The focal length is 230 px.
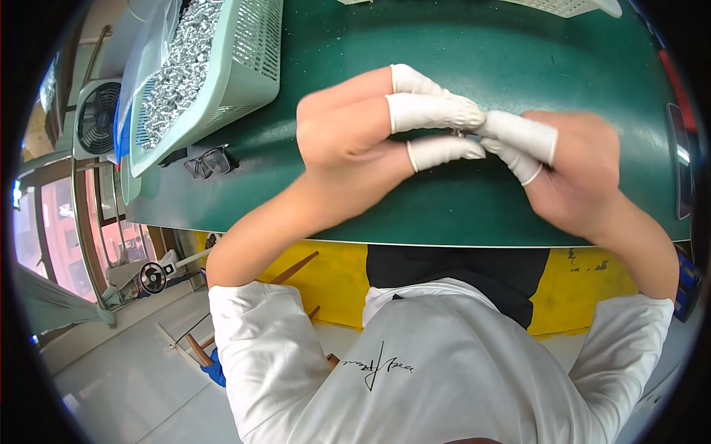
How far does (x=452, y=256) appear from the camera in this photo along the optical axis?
0.434 m

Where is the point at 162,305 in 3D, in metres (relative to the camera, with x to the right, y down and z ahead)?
(-1.950, 0.813, 1.437)

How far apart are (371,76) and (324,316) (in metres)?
1.521

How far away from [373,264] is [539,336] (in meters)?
1.341

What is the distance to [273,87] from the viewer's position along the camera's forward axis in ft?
0.641

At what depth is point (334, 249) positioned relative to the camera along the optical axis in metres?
1.257

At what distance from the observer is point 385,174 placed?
130 mm

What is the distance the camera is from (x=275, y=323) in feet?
0.845

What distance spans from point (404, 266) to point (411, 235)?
26.6cm

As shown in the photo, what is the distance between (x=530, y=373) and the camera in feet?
0.551

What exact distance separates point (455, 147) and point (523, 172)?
4.8 cm

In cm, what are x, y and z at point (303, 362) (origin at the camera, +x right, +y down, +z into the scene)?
(-7.1, 16.8, 22.7)

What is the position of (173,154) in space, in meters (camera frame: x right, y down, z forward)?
(-0.373, -0.132, 0.315)

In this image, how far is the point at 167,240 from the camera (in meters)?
1.561

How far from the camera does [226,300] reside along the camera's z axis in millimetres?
240

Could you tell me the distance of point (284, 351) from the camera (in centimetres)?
22.3
